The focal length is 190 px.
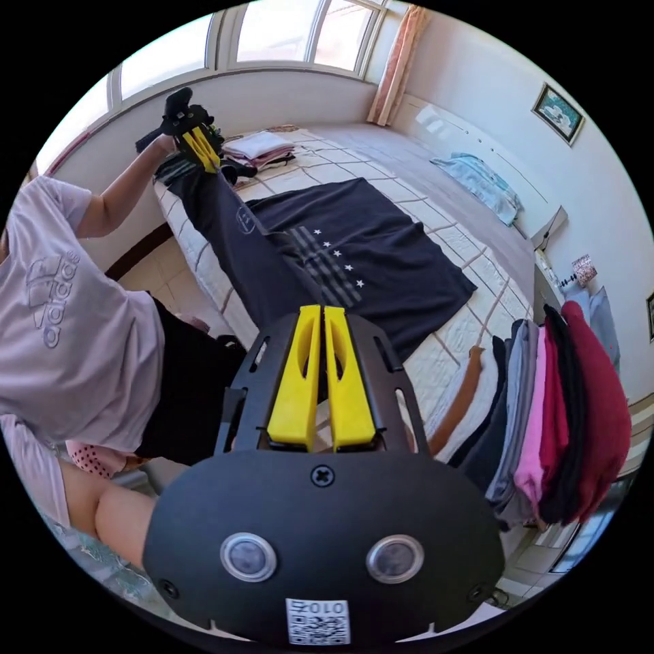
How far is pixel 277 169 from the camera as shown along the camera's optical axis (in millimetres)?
575

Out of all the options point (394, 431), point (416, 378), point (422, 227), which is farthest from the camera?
point (422, 227)

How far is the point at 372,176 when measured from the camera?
25.86 inches

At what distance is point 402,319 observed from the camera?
1.377 ft

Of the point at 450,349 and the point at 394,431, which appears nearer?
the point at 394,431

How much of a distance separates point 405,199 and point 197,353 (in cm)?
89.8

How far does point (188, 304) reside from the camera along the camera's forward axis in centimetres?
94.4

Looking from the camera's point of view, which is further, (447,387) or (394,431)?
(447,387)

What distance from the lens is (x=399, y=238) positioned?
508mm

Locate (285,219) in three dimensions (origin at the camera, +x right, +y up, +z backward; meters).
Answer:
(-0.117, 0.312, -0.460)

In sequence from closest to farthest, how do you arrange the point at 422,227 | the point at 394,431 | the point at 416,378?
the point at 394,431
the point at 416,378
the point at 422,227

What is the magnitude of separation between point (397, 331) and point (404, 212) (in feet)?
1.628

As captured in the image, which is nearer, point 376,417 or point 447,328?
point 376,417

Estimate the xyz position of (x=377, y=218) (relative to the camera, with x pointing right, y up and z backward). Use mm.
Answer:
(160, 369, -532)

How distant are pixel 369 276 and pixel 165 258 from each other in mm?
1435

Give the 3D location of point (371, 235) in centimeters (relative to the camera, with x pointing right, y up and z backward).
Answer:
(12.7, 28.4, -49.9)

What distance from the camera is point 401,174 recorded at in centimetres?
73.0

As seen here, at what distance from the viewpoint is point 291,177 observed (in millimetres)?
561

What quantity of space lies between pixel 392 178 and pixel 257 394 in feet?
3.374

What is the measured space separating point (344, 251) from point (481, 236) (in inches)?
31.03

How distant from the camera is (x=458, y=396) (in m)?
0.312

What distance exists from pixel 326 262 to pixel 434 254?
1.204ft

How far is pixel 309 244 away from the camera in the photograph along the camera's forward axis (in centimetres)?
44.1
